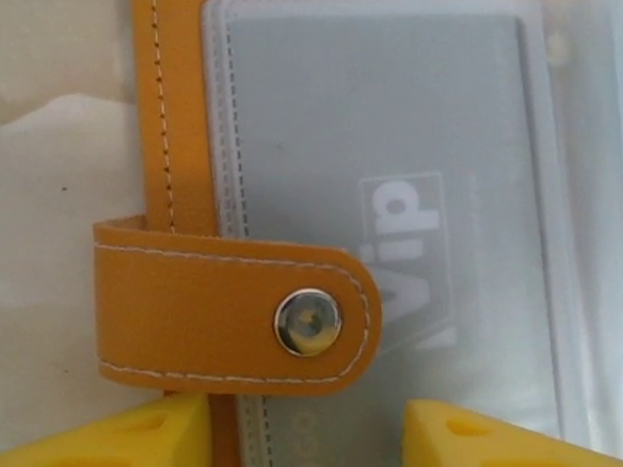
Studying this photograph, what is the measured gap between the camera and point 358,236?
96 mm

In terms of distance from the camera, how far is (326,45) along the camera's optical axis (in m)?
0.097

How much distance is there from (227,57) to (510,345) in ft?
0.230

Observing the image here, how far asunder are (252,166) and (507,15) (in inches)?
2.15

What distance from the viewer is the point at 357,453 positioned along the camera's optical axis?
0.096 m

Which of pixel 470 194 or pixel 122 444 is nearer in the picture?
pixel 122 444

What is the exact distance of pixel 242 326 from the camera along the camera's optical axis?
0.264ft

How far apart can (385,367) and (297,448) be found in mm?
20

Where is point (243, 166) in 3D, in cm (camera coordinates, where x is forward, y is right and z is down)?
(9.3, -1.1, -1.1)

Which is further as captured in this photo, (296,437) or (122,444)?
(296,437)

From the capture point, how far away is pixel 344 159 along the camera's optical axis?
0.096 m

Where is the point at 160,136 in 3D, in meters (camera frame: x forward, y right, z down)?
(0.092, -0.024, -0.016)

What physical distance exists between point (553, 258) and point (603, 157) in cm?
2.1

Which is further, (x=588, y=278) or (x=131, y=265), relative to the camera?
(x=588, y=278)

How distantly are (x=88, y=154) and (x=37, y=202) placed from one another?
11mm

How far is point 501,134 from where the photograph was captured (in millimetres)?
102

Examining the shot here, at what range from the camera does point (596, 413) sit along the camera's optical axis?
0.107m

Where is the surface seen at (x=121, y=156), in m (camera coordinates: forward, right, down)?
(0.095, -0.032, -0.013)

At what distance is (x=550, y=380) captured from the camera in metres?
0.105

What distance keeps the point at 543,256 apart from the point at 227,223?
0.187 feet

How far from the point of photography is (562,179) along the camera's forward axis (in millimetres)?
105
